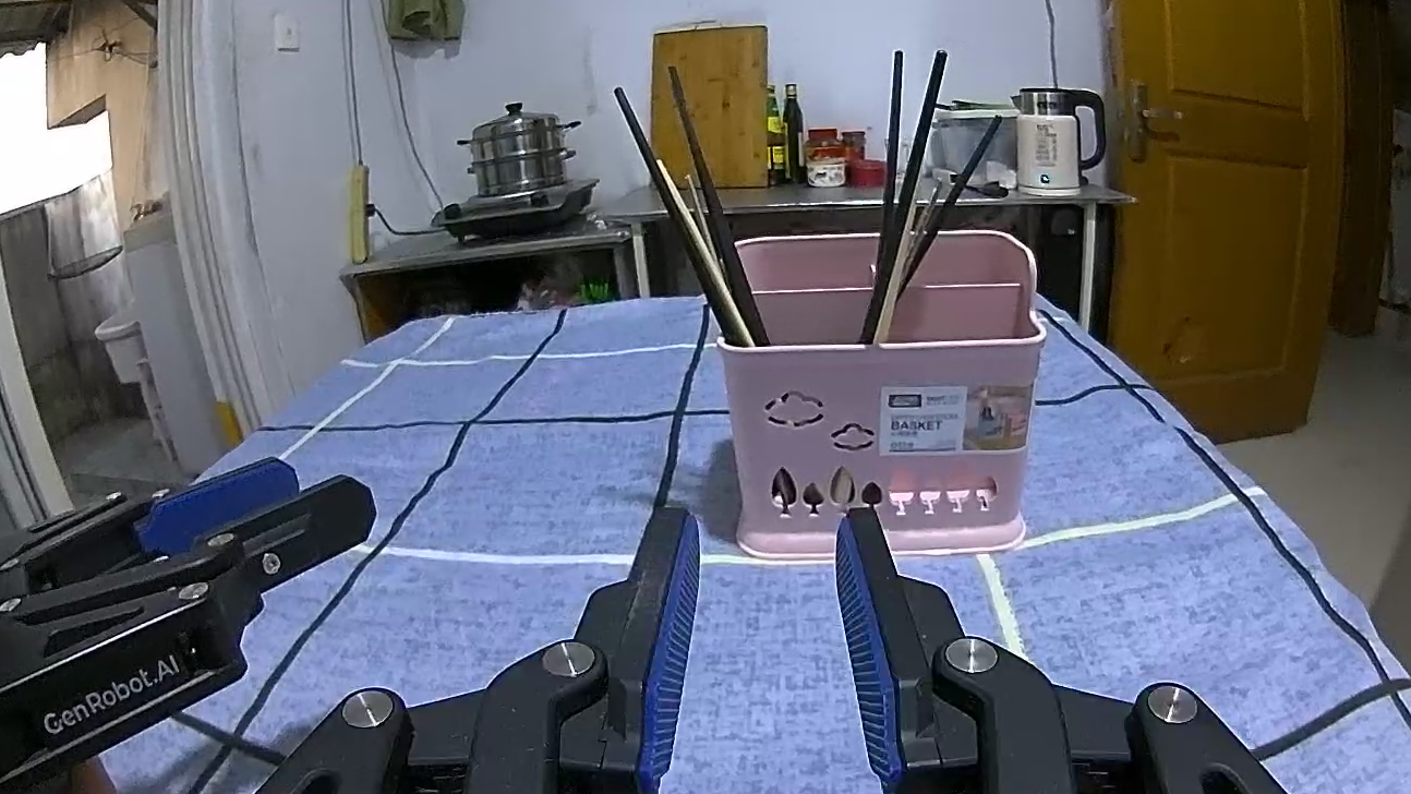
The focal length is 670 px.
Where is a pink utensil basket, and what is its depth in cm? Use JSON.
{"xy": [915, 424], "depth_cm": 29.1}
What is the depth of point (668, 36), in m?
1.625
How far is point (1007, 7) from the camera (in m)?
1.566
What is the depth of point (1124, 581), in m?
0.265
